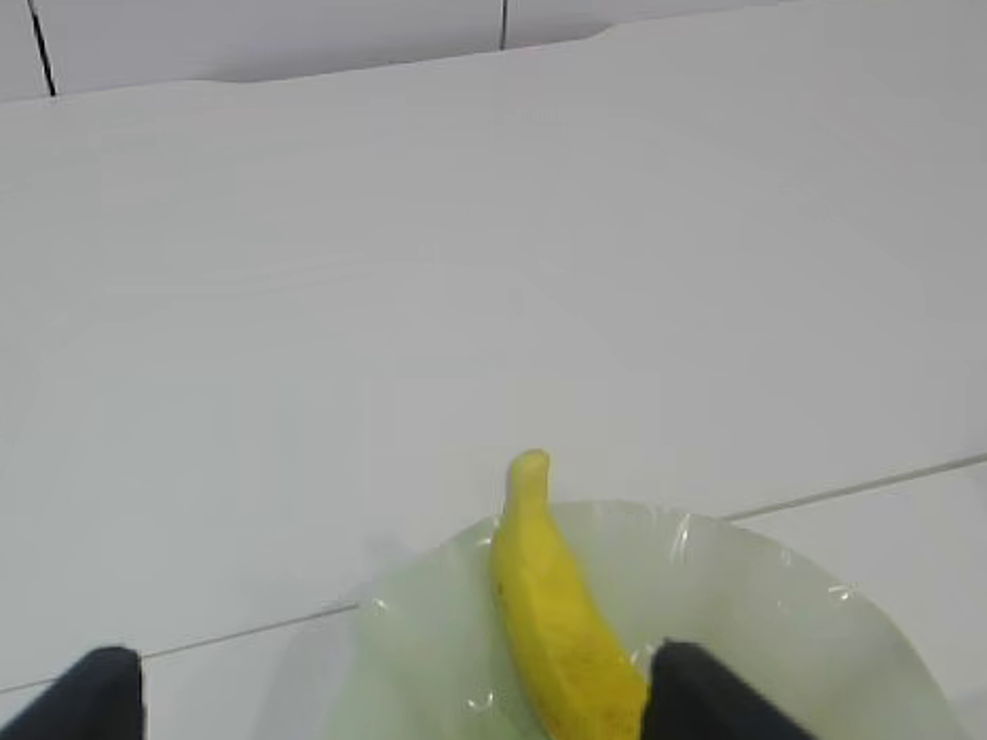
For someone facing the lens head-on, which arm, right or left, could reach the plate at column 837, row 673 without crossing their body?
left
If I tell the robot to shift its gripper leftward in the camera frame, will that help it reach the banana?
no
